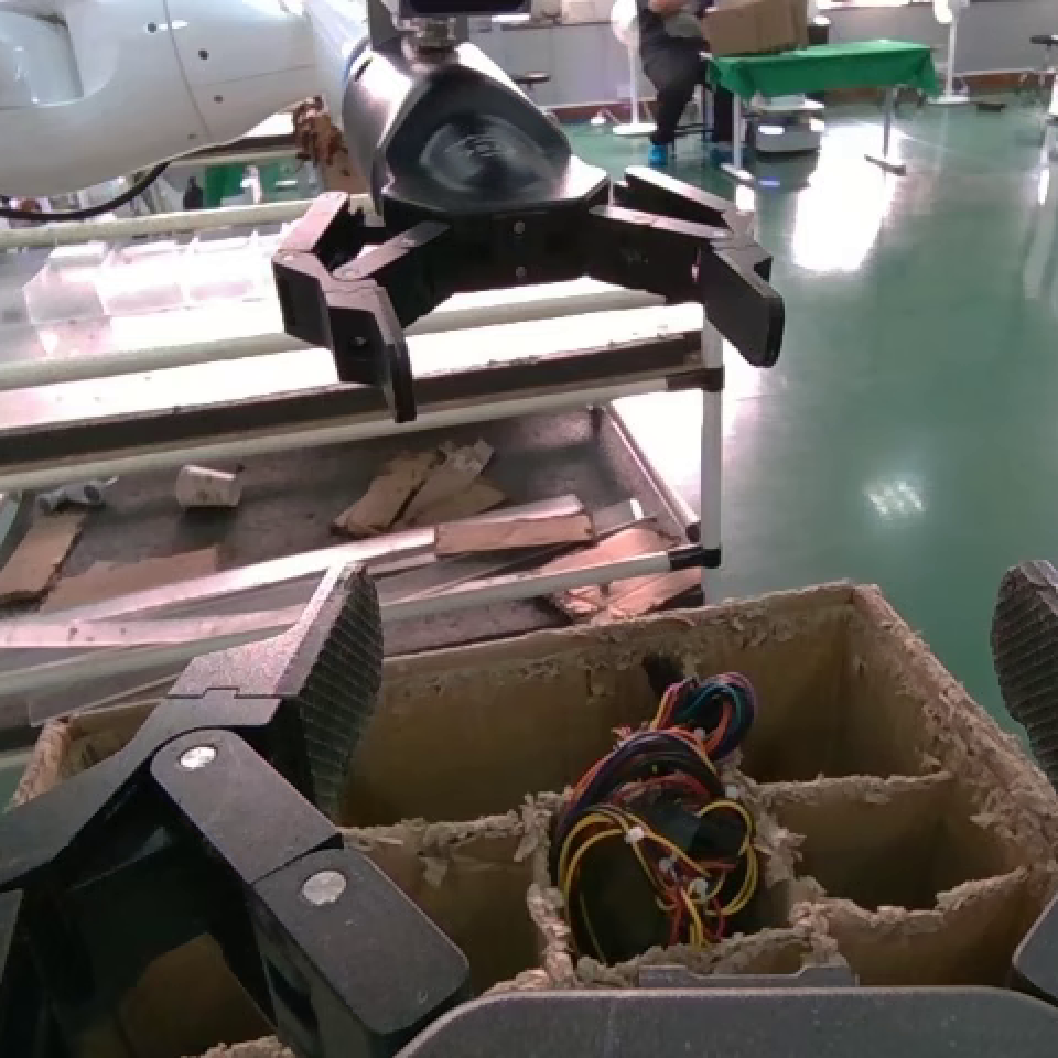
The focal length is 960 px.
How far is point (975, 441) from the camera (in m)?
2.75
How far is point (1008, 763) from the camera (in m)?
0.39
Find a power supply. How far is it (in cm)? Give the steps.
Location: (660, 827)
Edge pixels: (549, 825), (751, 812)
Span in pixels = √((751 - 549)² + (825 - 812)²) = 202 px
True span ≈ 8.4 cm
Depth = focal length · true span / span in pixels = 960 · 8.4 / 202 = 39.9 cm
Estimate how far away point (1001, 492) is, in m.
2.53
